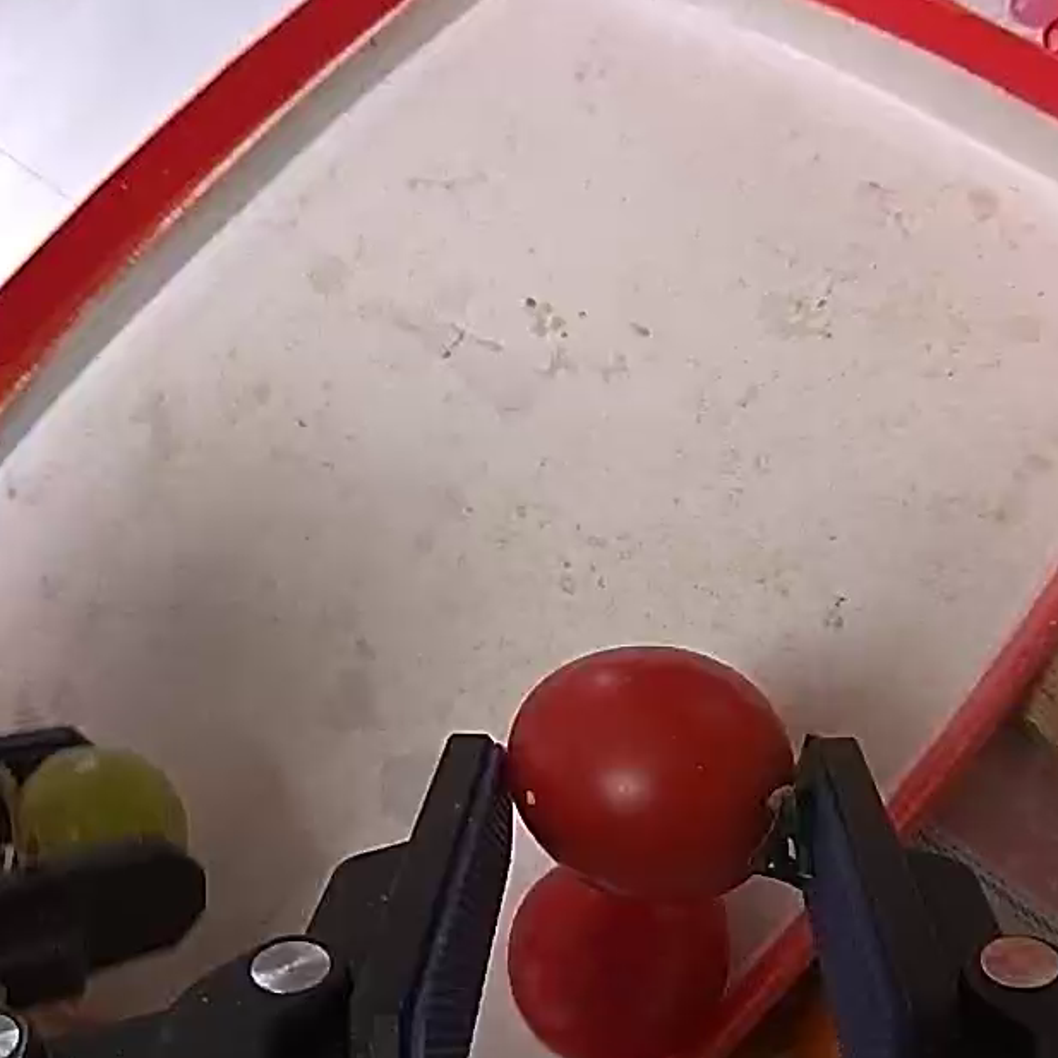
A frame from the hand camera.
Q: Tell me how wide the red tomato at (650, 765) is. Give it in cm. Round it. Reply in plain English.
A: The real-world width of the red tomato at (650, 765) is close to 3 cm.
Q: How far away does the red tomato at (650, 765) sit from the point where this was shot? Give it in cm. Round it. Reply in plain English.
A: Judging by eye, the red tomato at (650, 765) is 11 cm from the camera.
